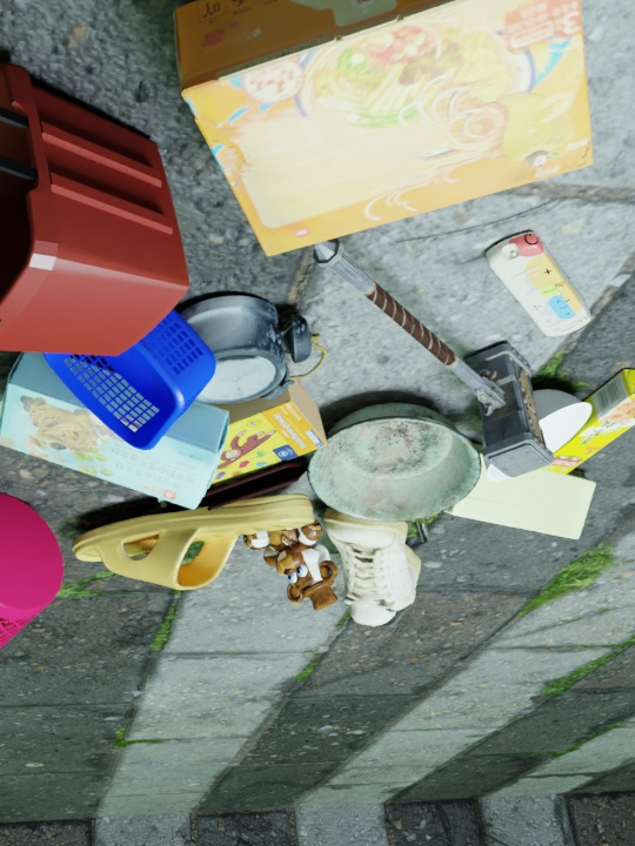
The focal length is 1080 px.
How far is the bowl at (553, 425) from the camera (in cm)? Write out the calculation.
Edges: (556, 389), (499, 480)
Actual size across the view ≈ 9.7 cm
Size in the image = sqrt((556 - 499)^2 + (480 - 389)^2) = 107 px
Depth = focal length * actual size / size in the image = 1080 * 9.7 / 107 = 97.9 cm
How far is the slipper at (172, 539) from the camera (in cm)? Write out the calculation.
Edges: (74, 556), (316, 519)
Actual size across the view ≈ 24.9 cm
Size in the image = sqrt((316 - 74)^2 + (556 - 519)^2) = 245 px
Depth = focal length * actual size / size in the image = 1080 * 24.9 / 245 = 109.8 cm
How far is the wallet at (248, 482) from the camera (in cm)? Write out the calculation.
Edges: (200, 503), (306, 467)
Actual size across the view ≈ 10.5 cm
Size in the image = sqrt((306 - 200)^2 + (503 - 467)^2) = 112 px
Depth = focal length * actual size / size in the image = 1080 * 10.5 / 112 = 101.2 cm
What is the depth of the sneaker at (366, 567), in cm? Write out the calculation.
Edges: (341, 512), (373, 626)
Actual size across the view ≈ 12.8 cm
Size in the image = sqrt((373 - 341)^2 + (626 - 512)^2) = 118 px
Depth = focal length * actual size / size in the image = 1080 * 12.8 / 118 = 117.2 cm
